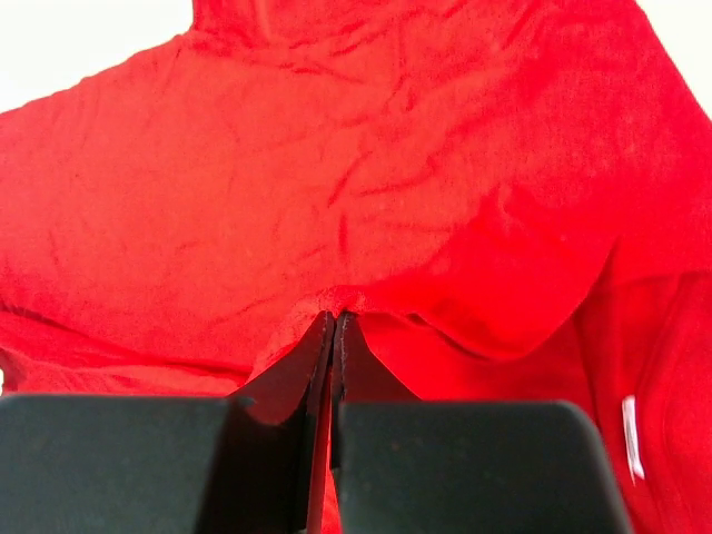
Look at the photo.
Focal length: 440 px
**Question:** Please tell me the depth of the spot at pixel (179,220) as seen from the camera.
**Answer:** It's 308 millimeters away.

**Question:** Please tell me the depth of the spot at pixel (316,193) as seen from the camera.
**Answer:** It's 249 millimeters away.

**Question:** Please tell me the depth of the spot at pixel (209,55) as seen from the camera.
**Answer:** It's 277 millimeters away.

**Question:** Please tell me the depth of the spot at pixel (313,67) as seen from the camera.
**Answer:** It's 240 millimeters away.

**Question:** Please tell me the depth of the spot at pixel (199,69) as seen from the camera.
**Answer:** It's 283 millimeters away.

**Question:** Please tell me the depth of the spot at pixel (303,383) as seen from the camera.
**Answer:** It's 85 millimeters away.

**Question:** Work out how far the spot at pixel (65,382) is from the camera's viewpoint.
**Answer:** Somewhere near 384 millimeters.

